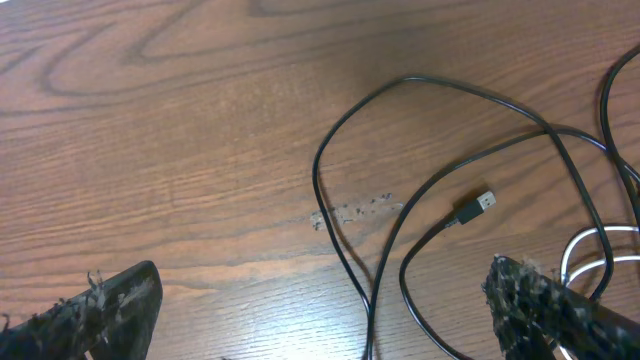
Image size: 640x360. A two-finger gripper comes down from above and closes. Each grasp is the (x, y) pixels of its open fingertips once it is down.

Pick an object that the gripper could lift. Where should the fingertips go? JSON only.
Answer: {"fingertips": [[460, 190], [487, 225]]}

